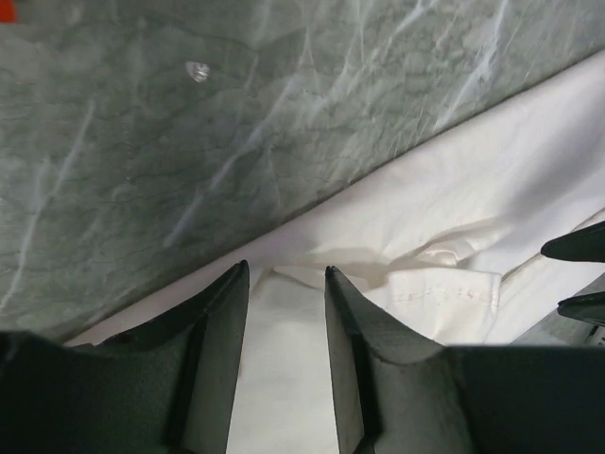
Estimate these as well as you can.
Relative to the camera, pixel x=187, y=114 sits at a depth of 126 millimetres.
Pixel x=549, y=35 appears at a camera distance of 199 millimetres.
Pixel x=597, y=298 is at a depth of 187 millimetres.
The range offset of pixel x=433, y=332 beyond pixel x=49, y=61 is 134 millimetres.
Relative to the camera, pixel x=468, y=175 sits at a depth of 211 millimetres.
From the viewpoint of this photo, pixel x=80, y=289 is 137 millimetres away.
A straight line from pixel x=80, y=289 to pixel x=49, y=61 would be 78 millimetres long.
